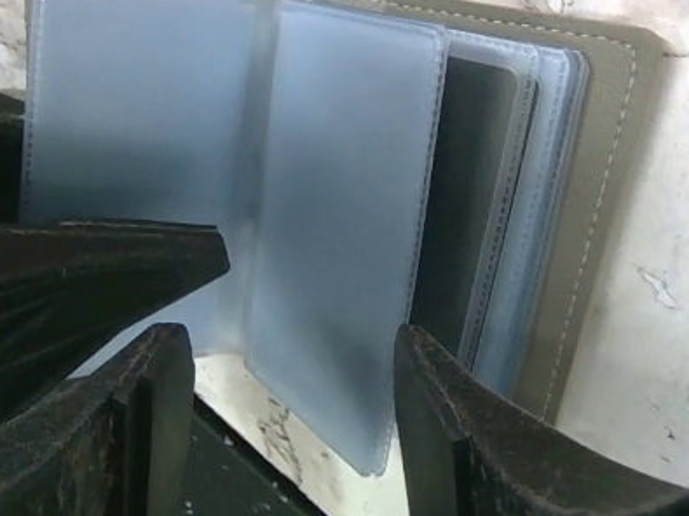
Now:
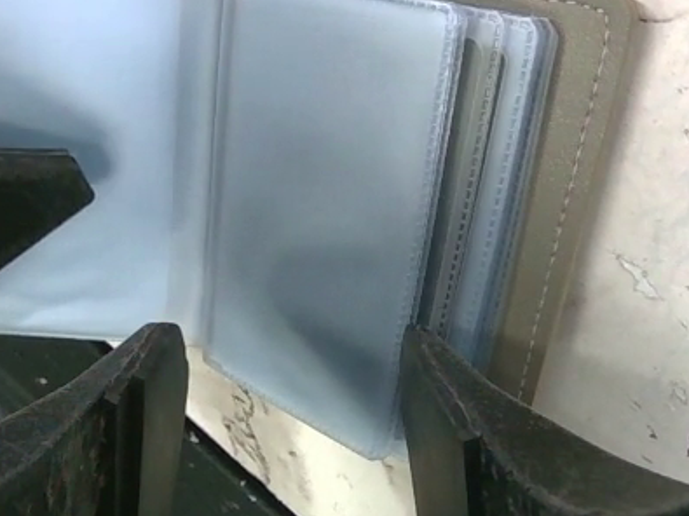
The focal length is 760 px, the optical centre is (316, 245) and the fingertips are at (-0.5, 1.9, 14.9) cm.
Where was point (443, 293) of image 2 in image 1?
[477, 300]
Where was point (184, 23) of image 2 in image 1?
[245, 57]
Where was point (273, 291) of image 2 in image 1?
[302, 300]
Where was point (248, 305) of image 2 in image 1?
[281, 314]
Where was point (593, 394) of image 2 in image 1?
[616, 397]
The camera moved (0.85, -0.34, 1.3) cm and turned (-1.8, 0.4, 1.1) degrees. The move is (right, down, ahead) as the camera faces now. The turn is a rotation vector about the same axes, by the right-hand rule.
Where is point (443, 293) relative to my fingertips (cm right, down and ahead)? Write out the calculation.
Match in image 1: (477, 300)
Lens distortion: small
Corrected for the turn = (477, 300) rotated by (1.8, -0.4, -1.1) degrees = (472, 273)
Parallax in x = 472 - 443 = 29 px
Pixels from centre = 472 - 316 = 156 px
Depth = (focal length × move right - pixels from centre × move ahead) / parallax = (760 × 0.85 - 156 × 1.3) / 29 = (646 - 202.8) / 29 = 443.2 / 29 = 15.3 cm
Right of the camera = (x - centre x) × depth / focal length = (443 - 316) × 15.3 / 760 = 2.6 cm
Down from the camera = (y - centre y) × depth / focal length = (293 - 245) × 15.3 / 760 = 1.0 cm
Offset = (right, down, depth) - fingertips = (2.6, 1.0, 15.3) - (-0.5, 1.9, 14.9) = (3.1, -0.9, 0.4) cm
Between the fingers? maybe
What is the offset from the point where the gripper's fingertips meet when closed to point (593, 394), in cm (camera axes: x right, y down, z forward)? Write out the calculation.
Match in image 1: (616, 397)
Lens distortion: small
Corrected for the turn = (616, 397) rotated by (1.8, -0.4, -1.1) degrees = (611, 366)
Parallax in y = 366 - 394 = -28 px
Pixels from centre = 366 - 245 = 121 px
Depth = (focal length × move down - pixels from centre × move ahead) / parallax = (760 × (-0.34) - 121 × 1.3) / (-28) = (-258.4 - 157.3) / (-28) = -415.7 / (-28) = 14.8 cm
Right of the camera = (x - centre x) × depth / focal length = (593 - 316) × 14.8 / 760 = 5.4 cm
Down from the camera = (y - centre y) × depth / focal length = (394 - 245) × 14.8 / 760 = 2.9 cm
Offset = (right, down, depth) - fingertips = (5.4, 2.9, 14.8) - (-0.5, 1.9, 14.9) = (5.9, 1.0, -0.1) cm
Between the fingers? no
